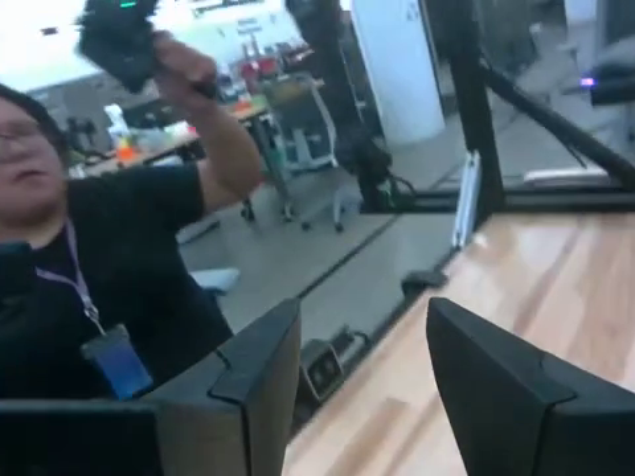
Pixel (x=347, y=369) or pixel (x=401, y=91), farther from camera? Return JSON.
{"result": "pixel (x=401, y=91)"}
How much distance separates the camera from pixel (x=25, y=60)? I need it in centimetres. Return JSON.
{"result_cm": 322}
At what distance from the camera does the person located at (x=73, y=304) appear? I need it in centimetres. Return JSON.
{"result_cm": 56}
